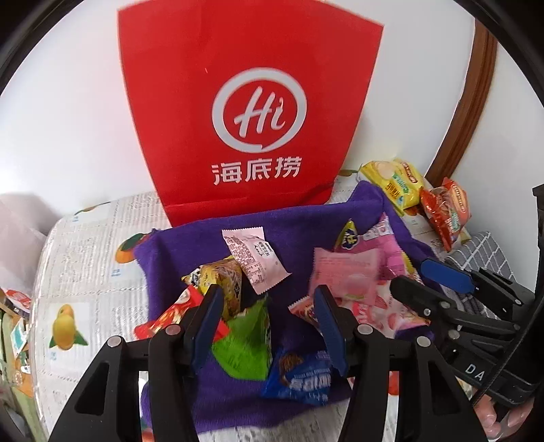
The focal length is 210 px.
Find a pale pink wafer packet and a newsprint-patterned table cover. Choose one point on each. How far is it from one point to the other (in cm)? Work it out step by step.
Pale pink wafer packet: pixel (257, 260), depth ≈ 21.6 cm
Newsprint-patterned table cover: pixel (92, 272), depth ≈ 20.8 cm
Offset across the image ≈ 23.1 cm
Depth offset = 21.6 − 20.8 = 0.8 cm
Total distance = √(offset across the image² + depth offset²) = √(23.1² + 0.8²) = 23.1 cm
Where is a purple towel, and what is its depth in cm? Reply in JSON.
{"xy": [296, 221], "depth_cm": 25.7}
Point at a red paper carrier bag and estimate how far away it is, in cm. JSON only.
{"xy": [250, 112], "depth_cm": 15.6}
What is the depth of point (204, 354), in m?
0.075
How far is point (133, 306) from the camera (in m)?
0.193
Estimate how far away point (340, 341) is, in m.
0.071
